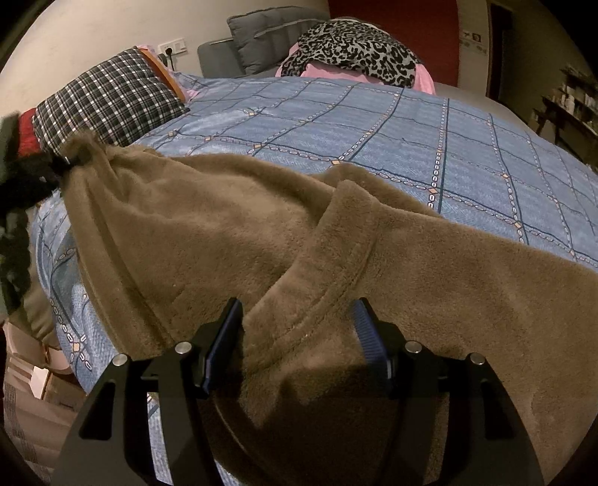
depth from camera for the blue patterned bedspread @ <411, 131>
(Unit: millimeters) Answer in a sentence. The blue patterned bedspread @ <411, 131> is at a depth of 353 millimeters.
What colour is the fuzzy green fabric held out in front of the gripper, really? Brown
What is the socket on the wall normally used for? Powering electrical devices
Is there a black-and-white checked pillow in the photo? Yes, there is.
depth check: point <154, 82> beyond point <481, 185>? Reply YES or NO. YES
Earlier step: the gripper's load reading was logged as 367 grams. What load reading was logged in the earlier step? 367 grams
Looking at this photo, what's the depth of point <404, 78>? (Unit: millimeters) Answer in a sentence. The camera depth at point <404, 78> is 689 millimeters.
